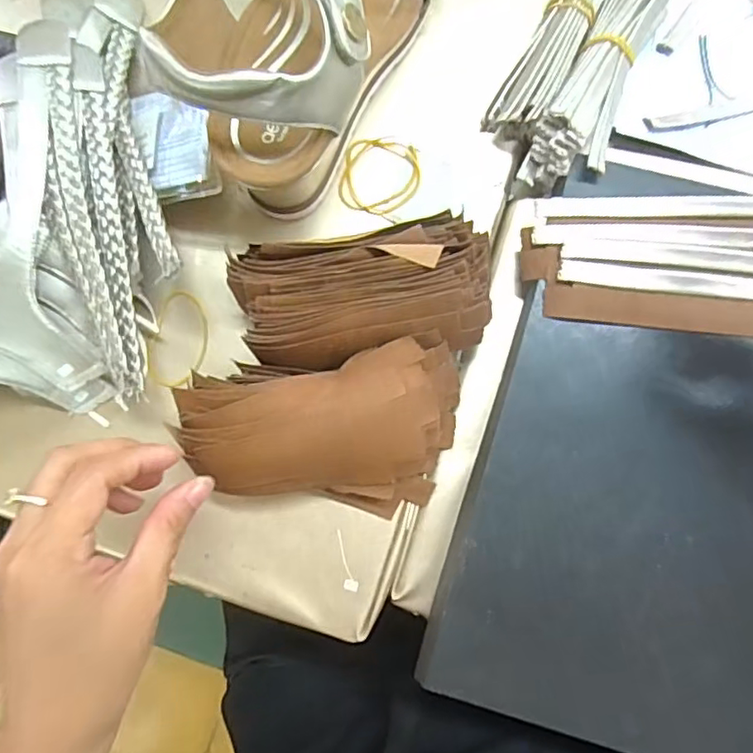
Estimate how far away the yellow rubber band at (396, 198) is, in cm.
35.8
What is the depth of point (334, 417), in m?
0.292
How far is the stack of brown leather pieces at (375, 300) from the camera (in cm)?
32.9
